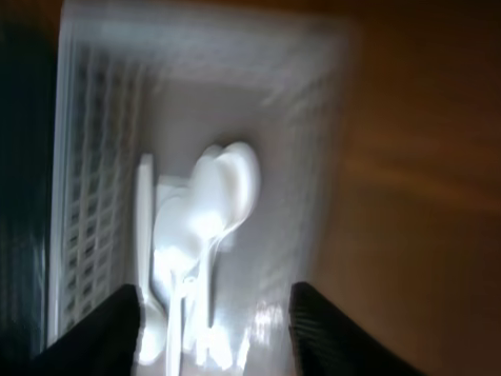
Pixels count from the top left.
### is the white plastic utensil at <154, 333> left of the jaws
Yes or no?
yes

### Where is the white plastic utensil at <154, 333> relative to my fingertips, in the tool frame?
left by 4.5 cm, then down by 14.7 cm, then forward by 12.4 cm

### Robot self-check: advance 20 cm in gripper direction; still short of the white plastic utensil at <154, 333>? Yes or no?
no

